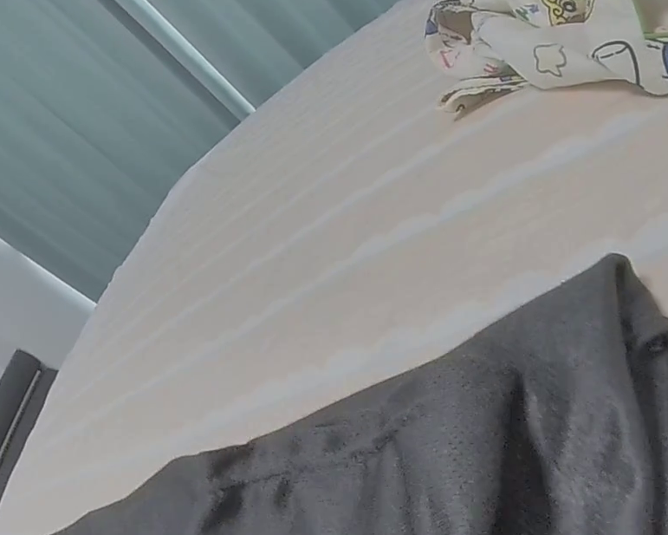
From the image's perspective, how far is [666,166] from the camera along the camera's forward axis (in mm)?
148

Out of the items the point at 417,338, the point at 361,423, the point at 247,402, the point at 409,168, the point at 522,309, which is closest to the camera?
the point at 522,309

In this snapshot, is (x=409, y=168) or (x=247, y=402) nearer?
(x=247, y=402)

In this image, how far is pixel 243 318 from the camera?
334 mm

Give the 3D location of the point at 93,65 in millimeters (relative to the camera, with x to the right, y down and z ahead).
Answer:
(-902, -774, 1630)

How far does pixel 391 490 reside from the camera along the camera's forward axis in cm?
11.6

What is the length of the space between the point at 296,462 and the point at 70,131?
2.09m

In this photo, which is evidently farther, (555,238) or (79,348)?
(79,348)

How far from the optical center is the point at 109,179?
1.98 metres

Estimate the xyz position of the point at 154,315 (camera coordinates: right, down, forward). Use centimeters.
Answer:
(-22.6, 5.1, 56.4)

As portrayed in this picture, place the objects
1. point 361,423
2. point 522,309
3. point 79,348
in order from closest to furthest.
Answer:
point 522,309, point 361,423, point 79,348

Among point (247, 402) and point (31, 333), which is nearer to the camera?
point (247, 402)

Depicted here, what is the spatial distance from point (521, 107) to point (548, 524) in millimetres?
243

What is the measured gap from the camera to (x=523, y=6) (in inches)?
11.11

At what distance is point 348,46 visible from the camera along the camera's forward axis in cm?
100.8

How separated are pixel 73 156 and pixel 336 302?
2074mm

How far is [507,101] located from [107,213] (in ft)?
7.17

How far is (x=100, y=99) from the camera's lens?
67.85 inches

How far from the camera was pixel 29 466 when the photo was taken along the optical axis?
0.74m

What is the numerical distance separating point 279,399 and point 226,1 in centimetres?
155.7

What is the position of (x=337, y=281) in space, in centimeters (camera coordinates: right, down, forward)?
(0.2, 0.8, 26.5)

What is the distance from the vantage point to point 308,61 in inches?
60.21

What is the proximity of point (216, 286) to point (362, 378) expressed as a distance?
10.96 inches
